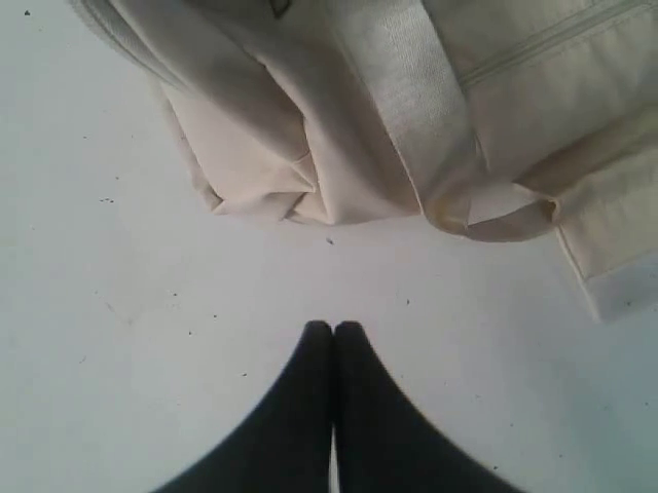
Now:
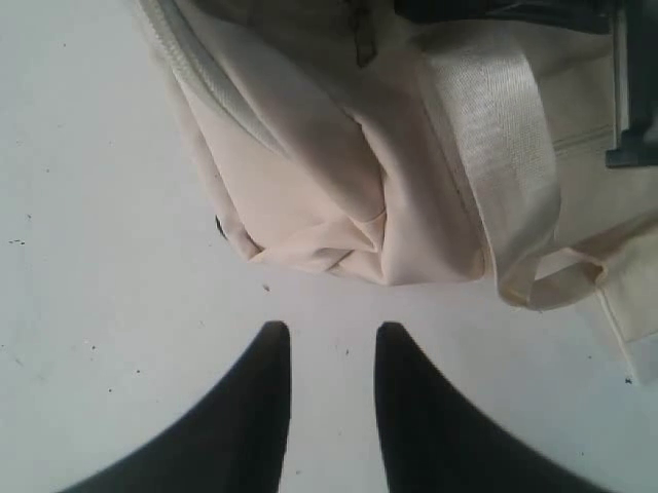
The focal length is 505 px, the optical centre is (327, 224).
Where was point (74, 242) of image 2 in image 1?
[154, 200]
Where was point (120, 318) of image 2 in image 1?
[197, 268]
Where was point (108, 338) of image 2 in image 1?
[186, 285]
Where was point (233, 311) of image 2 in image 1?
[299, 262]
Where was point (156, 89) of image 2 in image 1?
hidden
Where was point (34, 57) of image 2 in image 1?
hidden
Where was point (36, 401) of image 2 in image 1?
[125, 340]
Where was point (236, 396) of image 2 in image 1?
on the gripper
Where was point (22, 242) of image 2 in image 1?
[108, 200]
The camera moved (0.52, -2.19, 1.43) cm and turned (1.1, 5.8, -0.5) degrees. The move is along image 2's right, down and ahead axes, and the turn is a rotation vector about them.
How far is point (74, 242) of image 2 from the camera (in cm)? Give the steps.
In image 1: (154, 200)
Lens distortion: small
Without the rotation = (154, 200) rotated by (-1.1, -5.8, 0.5) degrees = (95, 207)
Parallax in y = 207 - 242 = -35 px
Pixels from centre = 207 - 224 = -17 px
Depth = (focal length · move down - pixels from centre · move ahead) / parallax = (505 · (-2.19) - (-17) · 1.43) / (-35) = (-1105.95 - (-24.31)) / (-35) = -1081.64 / (-35) = 30.9 cm
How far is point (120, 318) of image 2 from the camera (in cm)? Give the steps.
In image 1: (197, 268)
Lens distortion: small
Without the rotation = (197, 268) rotated by (-1.1, -5.8, 0.5) degrees = (140, 278)
Parallax in y = 278 - 318 = -40 px
Pixels from centre = 278 - 224 = 54 px
Depth = (focal length · move down - pixels from centre · move ahead) / parallax = (505 · (-2.19) - 54 · 1.43) / (-40) = (-1105.95 - 77.22) / (-40) = -1183.17 / (-40) = 29.6 cm
